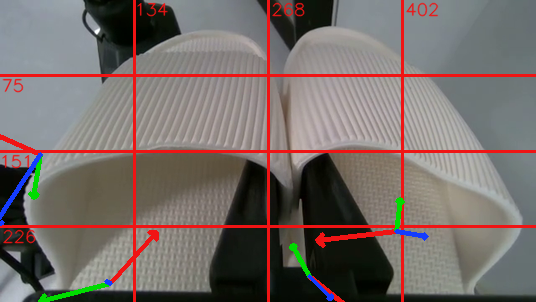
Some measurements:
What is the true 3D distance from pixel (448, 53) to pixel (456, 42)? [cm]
1.6

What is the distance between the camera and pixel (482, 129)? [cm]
37.5

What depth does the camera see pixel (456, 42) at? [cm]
38.1

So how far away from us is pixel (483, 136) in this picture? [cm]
37.4

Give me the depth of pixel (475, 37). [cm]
36.4

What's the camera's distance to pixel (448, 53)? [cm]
39.0

